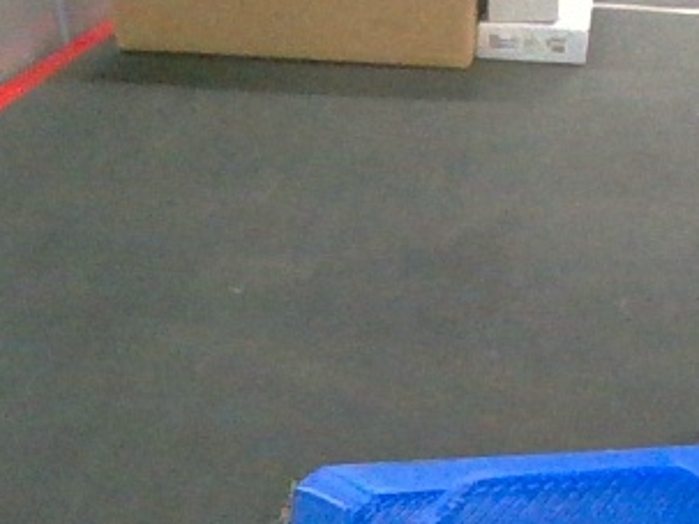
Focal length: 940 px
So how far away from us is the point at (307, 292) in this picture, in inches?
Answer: Roughly 27.6 in.
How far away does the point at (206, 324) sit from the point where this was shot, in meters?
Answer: Roughly 0.667 m.
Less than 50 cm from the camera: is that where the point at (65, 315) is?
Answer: No.
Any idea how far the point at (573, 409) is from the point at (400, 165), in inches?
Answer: Roughly 15.8 in.
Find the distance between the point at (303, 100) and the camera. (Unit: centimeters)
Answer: Roughly 107.1 cm.
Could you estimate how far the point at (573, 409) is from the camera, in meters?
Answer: Roughly 0.557 m.
